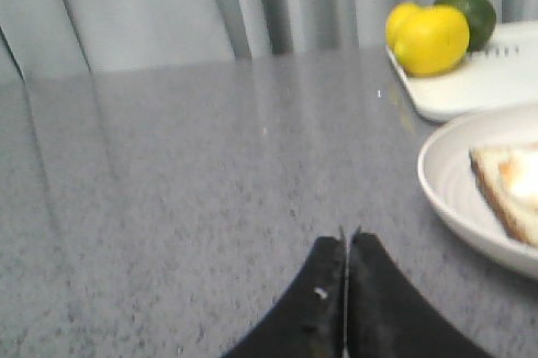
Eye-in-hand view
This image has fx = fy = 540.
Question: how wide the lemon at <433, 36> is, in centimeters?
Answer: It's about 7.3 centimeters across.

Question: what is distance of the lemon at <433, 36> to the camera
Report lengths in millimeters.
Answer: Somewhere near 501 millimeters.

